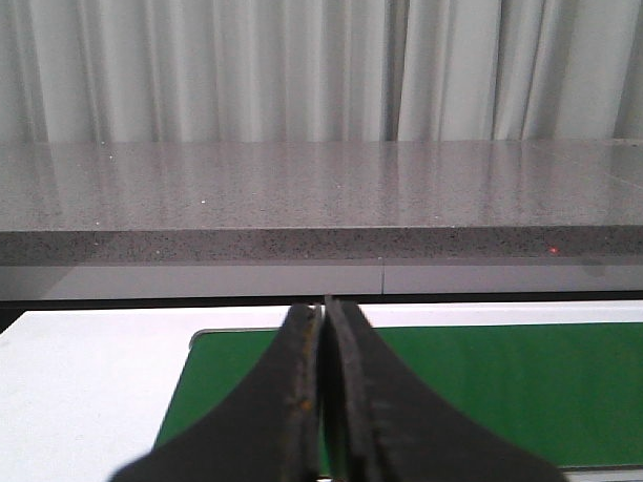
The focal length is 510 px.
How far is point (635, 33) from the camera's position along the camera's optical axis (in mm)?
1112

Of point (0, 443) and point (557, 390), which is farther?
point (0, 443)

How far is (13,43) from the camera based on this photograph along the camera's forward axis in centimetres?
105.4

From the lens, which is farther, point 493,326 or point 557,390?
point 493,326

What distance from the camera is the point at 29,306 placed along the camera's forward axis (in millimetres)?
615

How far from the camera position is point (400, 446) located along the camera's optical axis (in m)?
0.06

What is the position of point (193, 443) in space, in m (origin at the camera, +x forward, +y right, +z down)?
(0.065, -0.016, 0.025)

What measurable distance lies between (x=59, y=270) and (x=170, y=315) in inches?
5.49

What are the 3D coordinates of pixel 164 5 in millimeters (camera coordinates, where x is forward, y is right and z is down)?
(1058, -327, -490)

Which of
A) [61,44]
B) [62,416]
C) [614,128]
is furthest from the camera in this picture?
[614,128]

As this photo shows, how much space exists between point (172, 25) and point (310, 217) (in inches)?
26.97

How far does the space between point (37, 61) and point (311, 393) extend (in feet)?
3.94

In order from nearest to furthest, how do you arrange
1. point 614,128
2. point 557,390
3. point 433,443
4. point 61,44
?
point 433,443
point 557,390
point 61,44
point 614,128

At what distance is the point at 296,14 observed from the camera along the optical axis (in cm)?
109.2

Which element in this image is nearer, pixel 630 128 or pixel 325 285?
pixel 325 285

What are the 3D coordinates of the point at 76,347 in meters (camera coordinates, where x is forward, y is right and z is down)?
(0.529, -0.247, 0.107)

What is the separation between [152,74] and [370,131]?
0.49 m

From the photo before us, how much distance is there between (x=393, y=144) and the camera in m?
1.11

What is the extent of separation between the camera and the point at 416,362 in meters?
0.37

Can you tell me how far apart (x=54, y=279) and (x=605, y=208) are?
2.161ft

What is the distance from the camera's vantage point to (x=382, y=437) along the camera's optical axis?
0.07 meters

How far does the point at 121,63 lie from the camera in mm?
1064

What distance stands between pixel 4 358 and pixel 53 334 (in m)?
0.05
